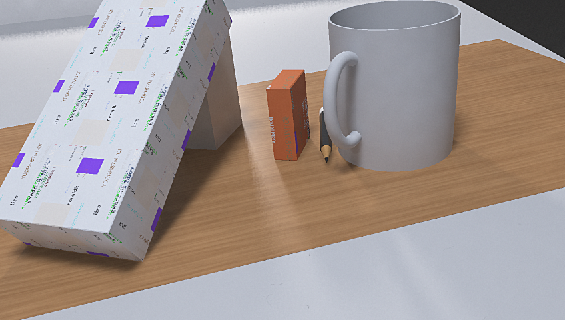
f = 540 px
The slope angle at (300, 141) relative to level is 90°.
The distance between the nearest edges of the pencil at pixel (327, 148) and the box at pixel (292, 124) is 1 centimetre.
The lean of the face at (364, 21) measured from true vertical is 0°.
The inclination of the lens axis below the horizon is 27°.
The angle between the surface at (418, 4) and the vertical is 0°.
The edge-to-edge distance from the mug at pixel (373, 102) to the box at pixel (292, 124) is 3 centimetres.
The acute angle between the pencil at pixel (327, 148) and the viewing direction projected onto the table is 6°.
